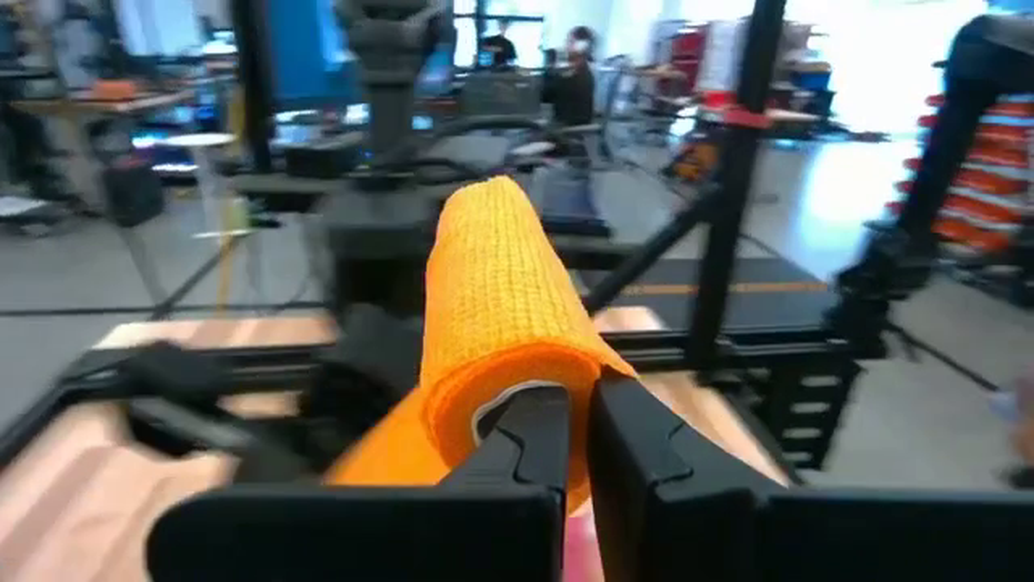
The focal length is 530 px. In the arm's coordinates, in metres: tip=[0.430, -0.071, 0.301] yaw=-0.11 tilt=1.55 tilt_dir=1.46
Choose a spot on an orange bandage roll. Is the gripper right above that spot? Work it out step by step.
Orange bandage roll: pixel (491, 307)
Going straight down, the gripper lands at: (569, 387)
Error right in the picture ≈ -0.016 m
Error up in the picture ≈ 0.001 m
Picture right, in the arm's axes = (cos(yaw), sin(yaw)) = (cos(-0.11), sin(-0.11)) = (0.994, -0.110)
Picture up, in the arm's axes = (-sin(yaw), cos(yaw)) = (0.110, 0.994)
Move = error right * picture right + error up * picture up = -0.016 * (0.994, -0.110) + 0.001 * (0.110, 0.994) = (-0.016, 0.003) m
New position = tip + move = (0.430, -0.071) + (-0.016, 0.003) = (0.414, -0.068) m
Distance to move = sqrt((-0.016)^2 + 0.003^2) = 0.016 m
Lined up (within 0.02 m)? 0.016 < 0.02, so yes
